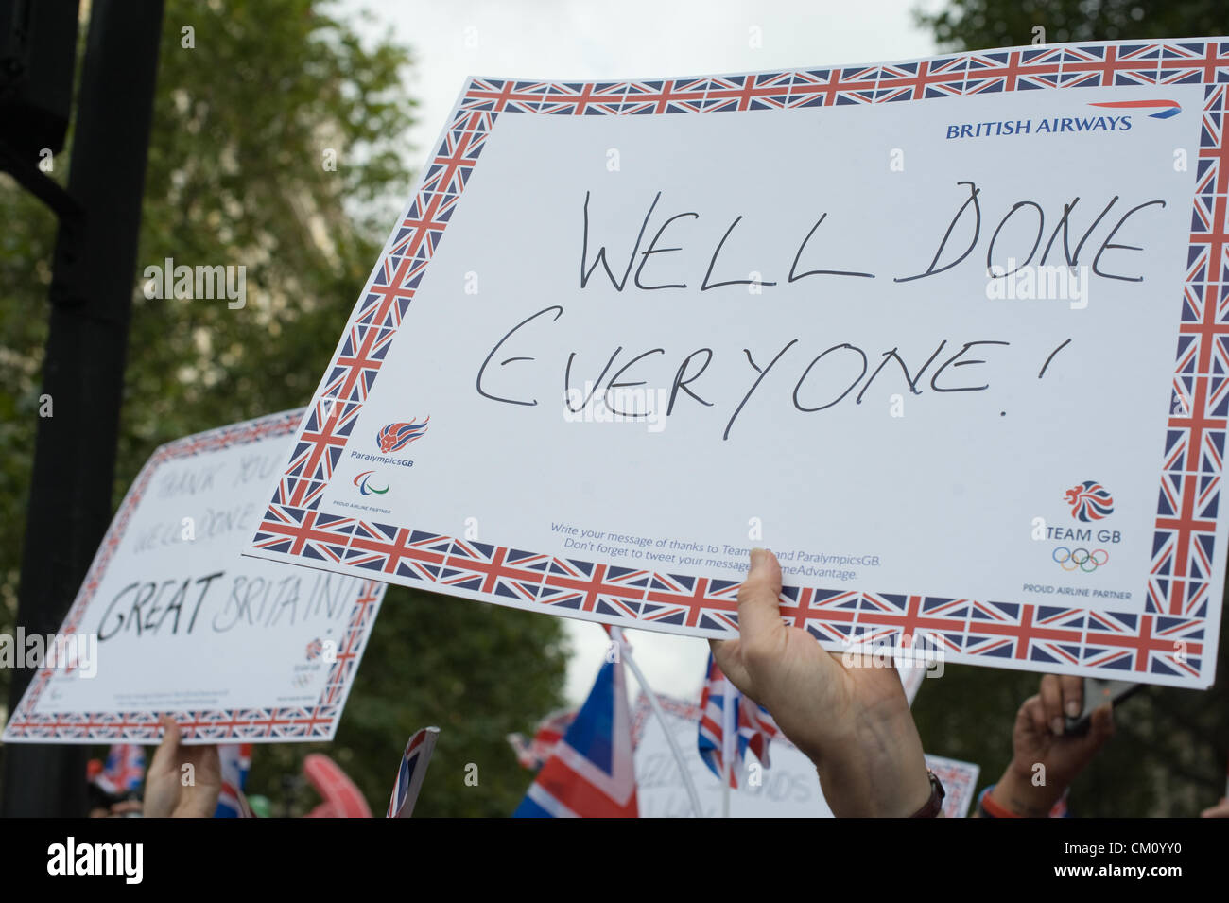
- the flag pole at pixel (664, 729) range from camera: 1.5 m.
